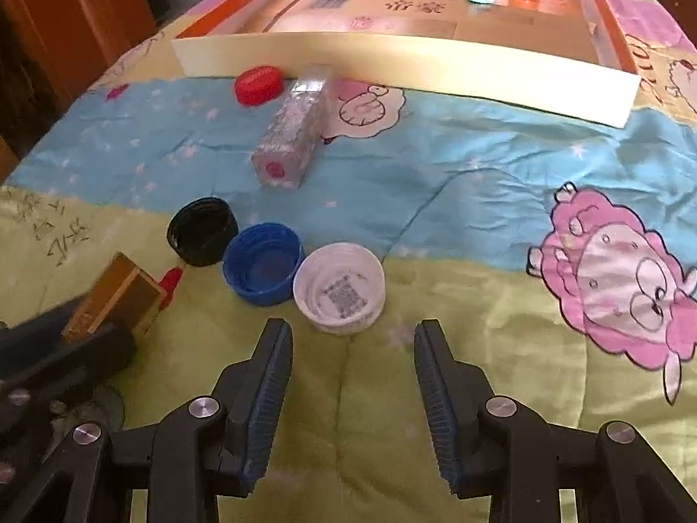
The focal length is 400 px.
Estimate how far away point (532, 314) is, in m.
0.13
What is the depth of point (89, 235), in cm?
17.9
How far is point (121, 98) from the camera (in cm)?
26.9
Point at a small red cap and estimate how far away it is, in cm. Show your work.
Pixel: (257, 85)
Edge pixels: (234, 95), (282, 76)
Size in pixels = √((282 - 234)² + (95 - 76)²) = 52 px
Physical size ≈ 3.1 cm
Depth = focal length · physical size / size in pixels = 400 · 3.1 / 52 = 23.8 cm
